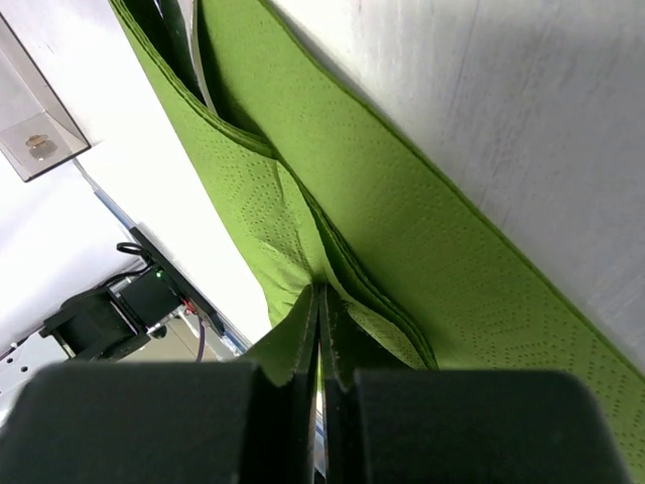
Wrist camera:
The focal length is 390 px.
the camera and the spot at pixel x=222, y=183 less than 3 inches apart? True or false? false
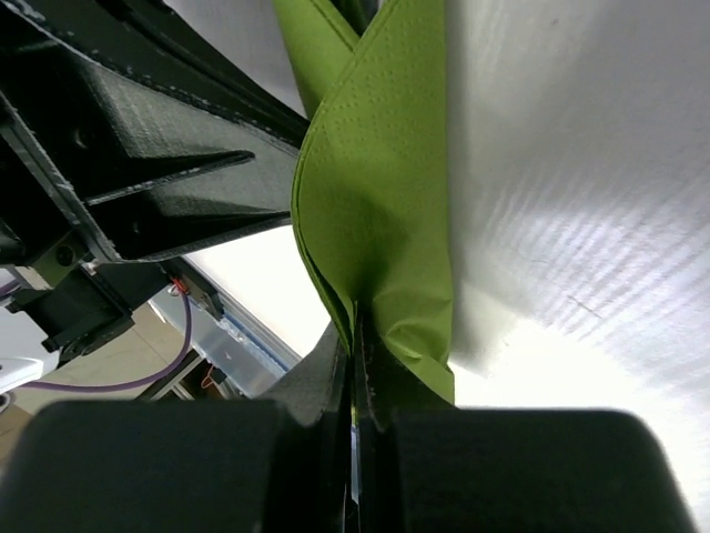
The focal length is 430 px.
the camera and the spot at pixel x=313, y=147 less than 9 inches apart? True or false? true
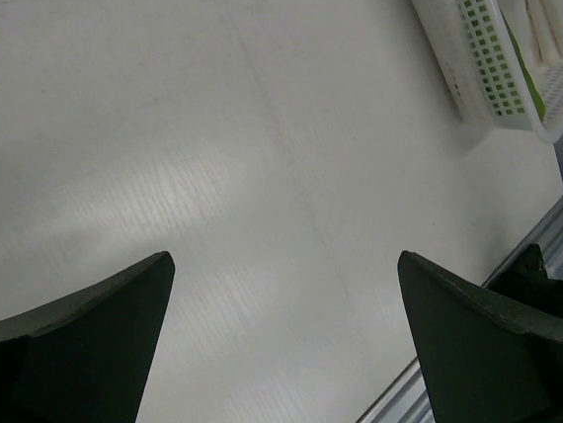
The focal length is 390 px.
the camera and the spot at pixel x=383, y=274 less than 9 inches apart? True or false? false
